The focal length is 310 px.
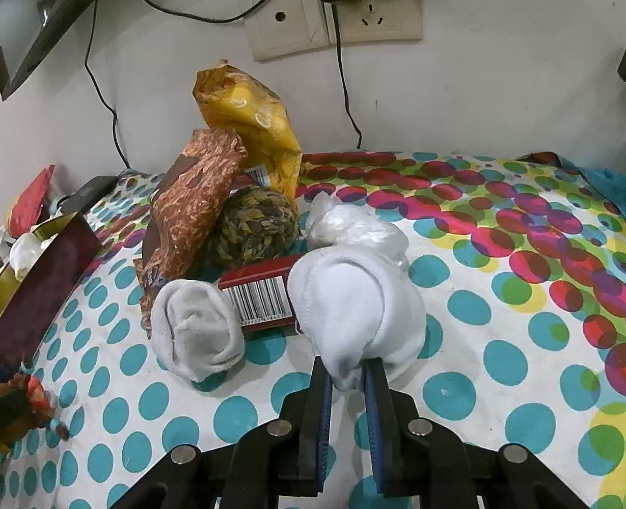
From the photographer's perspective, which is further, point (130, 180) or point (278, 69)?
point (130, 180)

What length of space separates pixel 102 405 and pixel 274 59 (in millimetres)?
338

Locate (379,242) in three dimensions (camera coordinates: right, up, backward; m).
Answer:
(0.033, 0.006, -0.155)

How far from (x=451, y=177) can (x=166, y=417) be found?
10.77 inches

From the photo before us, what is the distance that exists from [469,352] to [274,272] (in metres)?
0.102

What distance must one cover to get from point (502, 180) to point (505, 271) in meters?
0.117

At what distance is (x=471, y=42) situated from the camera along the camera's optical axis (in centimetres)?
20.5

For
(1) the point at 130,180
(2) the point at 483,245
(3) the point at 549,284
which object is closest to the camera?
(3) the point at 549,284

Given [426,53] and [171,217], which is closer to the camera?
[171,217]

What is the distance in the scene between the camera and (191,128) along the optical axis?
0.379m

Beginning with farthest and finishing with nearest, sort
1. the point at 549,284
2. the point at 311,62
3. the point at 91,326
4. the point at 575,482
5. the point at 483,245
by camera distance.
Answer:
the point at 311,62 > the point at 91,326 > the point at 483,245 > the point at 549,284 > the point at 575,482

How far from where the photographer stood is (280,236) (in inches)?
7.70

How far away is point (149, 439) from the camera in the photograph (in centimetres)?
13.1

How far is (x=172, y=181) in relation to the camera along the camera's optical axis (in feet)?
0.648

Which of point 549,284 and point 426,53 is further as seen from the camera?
point 426,53

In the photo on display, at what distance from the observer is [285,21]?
0.245 metres

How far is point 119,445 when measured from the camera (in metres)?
0.130

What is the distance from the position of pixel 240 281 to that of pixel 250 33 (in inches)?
10.76

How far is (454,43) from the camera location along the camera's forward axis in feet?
0.697

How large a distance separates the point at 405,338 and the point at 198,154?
7.26 inches

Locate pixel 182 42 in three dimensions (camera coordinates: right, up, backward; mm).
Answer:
(-163, 259, -291)

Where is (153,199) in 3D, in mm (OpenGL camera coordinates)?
(-110, 39, -194)

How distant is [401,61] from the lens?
24.3 cm
